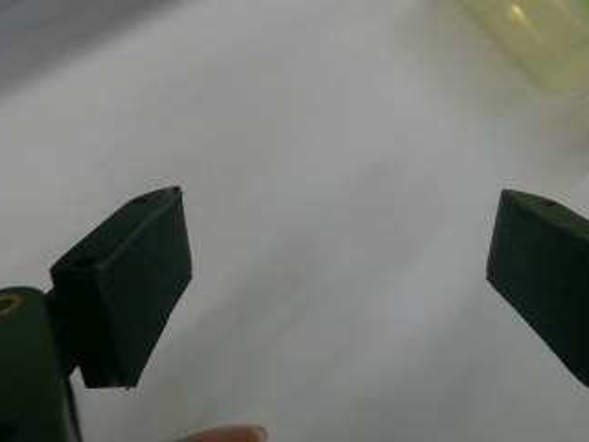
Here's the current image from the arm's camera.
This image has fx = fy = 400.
point (x=556, y=21) distance from viewpoint (metres) = 0.196
point (x=427, y=282) distance from viewpoint (metres) = 0.152
point (x=177, y=409) distance from viewpoint (metres) = 0.135
point (x=392, y=255) distance from viewpoint (metres) = 0.155
point (x=13, y=161) distance from viewpoint (metres) = 0.161
point (x=120, y=192) distance from viewpoint (metres) = 0.158
depth of point (x=588, y=337) (metres) = 0.075
